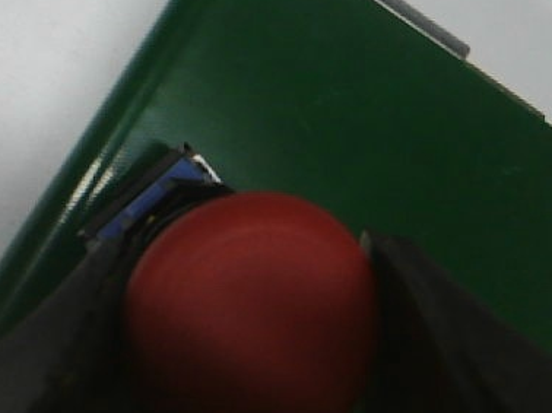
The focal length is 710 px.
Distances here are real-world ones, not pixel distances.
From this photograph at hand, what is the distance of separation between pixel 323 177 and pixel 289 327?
93 mm

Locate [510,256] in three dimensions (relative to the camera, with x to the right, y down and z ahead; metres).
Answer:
(0.068, 0.014, 0.215)

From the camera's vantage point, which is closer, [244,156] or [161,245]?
[161,245]

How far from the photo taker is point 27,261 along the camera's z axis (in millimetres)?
172

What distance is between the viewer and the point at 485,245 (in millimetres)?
212

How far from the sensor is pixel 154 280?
0.346 feet

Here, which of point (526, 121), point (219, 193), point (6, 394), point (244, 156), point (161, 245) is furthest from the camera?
point (526, 121)

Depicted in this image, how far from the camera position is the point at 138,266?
110 millimetres

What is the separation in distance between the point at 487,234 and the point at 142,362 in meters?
0.133

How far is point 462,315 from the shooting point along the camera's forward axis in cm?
9.6

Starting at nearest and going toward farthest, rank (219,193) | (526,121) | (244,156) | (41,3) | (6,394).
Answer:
(6,394)
(219,193)
(244,156)
(526,121)
(41,3)

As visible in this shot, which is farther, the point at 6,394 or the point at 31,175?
the point at 31,175

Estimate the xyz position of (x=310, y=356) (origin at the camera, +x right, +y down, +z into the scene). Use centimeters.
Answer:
(0.5, 2.1, 10.6)

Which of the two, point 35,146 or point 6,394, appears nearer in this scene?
point 6,394

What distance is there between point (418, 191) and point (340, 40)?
4.8 centimetres

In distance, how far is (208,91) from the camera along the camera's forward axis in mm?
183

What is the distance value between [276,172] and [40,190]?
9.3 cm

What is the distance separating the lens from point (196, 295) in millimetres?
103

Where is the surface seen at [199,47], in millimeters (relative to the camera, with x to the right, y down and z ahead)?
(-20, -41, 182)

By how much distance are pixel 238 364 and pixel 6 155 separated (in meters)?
0.161

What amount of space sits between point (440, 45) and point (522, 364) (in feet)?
0.453

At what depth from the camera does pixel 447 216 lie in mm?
207

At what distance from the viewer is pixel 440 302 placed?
0.099m
